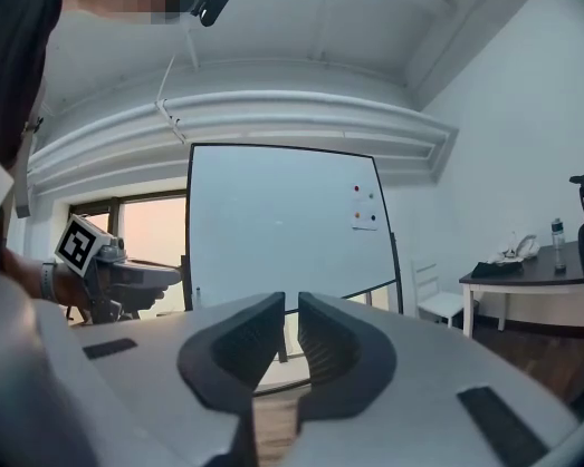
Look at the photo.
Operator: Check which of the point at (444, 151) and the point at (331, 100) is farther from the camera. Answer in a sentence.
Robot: Given the point at (444, 151) and the point at (331, 100), the farther one from the lens is the point at (444, 151).
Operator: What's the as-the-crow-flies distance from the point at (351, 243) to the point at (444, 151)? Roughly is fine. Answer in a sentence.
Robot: The vector from the point at (351, 243) to the point at (444, 151) has a length of 64 inches.
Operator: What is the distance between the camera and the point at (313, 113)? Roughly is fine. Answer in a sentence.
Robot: The depth at the point at (313, 113) is 40 inches.
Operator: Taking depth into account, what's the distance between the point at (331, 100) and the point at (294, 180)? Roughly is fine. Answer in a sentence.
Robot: Measured point to point, the point at (331, 100) and the point at (294, 180) are 23 inches apart.
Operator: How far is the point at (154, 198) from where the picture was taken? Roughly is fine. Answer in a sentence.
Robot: The point at (154, 198) has a depth from the camera of 55 inches.
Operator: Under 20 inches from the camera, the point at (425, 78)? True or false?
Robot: false
